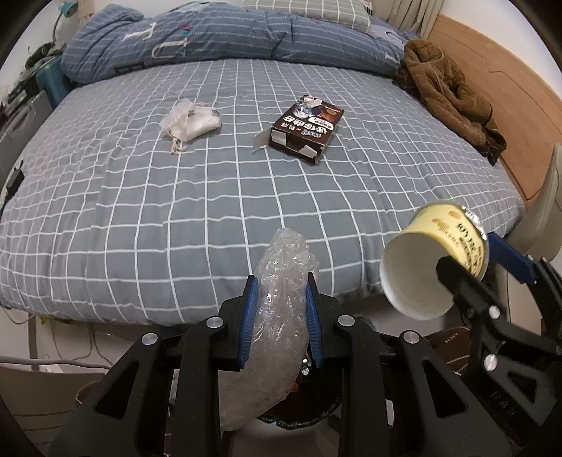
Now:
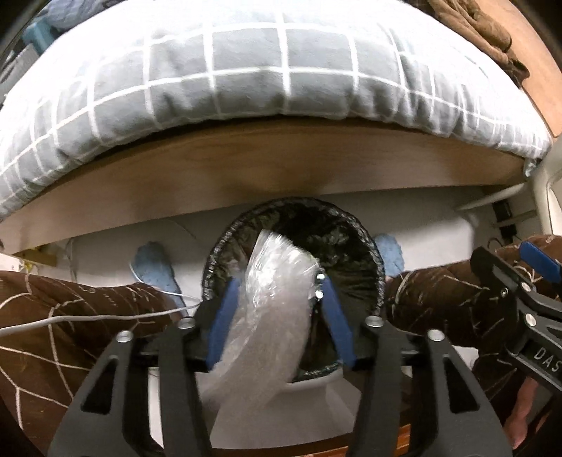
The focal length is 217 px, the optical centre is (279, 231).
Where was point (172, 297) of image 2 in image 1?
hidden
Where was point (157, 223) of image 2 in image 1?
hidden
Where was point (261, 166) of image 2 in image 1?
hidden
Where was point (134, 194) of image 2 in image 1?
hidden
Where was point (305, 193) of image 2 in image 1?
hidden
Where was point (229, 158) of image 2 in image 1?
hidden
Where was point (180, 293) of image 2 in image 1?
hidden
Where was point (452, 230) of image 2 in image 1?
hidden
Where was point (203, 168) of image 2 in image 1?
hidden
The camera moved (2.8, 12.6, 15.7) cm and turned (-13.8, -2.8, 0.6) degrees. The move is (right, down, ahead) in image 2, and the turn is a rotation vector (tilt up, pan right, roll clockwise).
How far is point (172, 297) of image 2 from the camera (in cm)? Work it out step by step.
Match in image 1: hidden, so can't triangulate
Depth by eye ≈ 46.9 cm
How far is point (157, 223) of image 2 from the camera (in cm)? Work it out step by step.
Match in image 1: hidden, so can't triangulate
Depth by eye ≈ 56.4 cm
